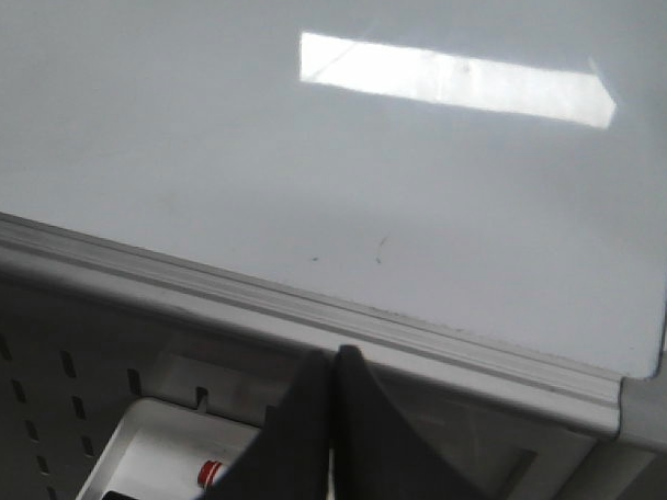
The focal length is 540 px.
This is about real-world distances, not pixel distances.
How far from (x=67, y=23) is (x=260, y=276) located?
0.13 metres

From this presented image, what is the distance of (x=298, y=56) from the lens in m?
0.20

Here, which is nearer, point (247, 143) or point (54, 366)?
point (247, 143)

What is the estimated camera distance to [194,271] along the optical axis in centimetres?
19.2

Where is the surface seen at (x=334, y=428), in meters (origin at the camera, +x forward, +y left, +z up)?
(0.093, 0.000, -0.031)

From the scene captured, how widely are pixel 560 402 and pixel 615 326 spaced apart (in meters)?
0.03

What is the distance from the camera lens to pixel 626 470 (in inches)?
9.12

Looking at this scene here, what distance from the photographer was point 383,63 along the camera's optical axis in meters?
0.20

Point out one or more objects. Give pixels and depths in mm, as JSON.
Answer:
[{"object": "white tray", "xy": [158, 457], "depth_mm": 303}]

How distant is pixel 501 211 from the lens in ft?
0.64

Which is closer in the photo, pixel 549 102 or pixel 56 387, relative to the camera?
pixel 549 102

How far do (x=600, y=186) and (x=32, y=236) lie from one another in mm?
205

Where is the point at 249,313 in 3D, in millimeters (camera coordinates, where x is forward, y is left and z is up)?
(187, 29, -22)

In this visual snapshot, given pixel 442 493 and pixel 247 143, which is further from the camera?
pixel 247 143

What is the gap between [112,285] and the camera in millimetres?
189

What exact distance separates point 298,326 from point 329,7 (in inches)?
4.80

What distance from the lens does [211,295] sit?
0.19m

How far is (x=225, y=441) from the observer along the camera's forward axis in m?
0.31
